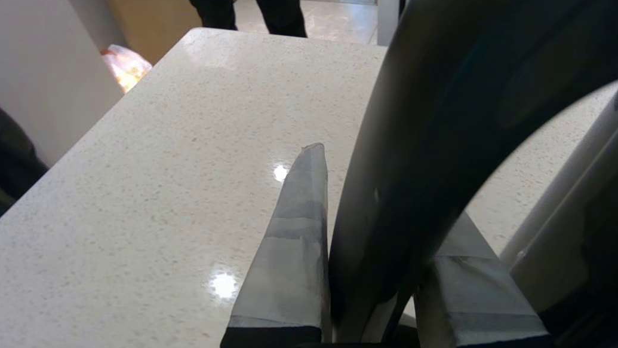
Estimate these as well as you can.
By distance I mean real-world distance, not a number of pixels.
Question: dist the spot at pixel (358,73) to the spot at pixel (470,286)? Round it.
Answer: About 48 cm, straight-line.

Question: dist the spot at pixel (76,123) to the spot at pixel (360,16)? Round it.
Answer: About 163 cm, straight-line.

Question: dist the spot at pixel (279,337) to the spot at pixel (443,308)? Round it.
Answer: About 3 cm, straight-line.

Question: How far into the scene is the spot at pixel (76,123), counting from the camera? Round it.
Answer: Roughly 165 cm from the viewpoint.

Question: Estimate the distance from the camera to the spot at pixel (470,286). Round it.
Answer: The depth is 8 cm.

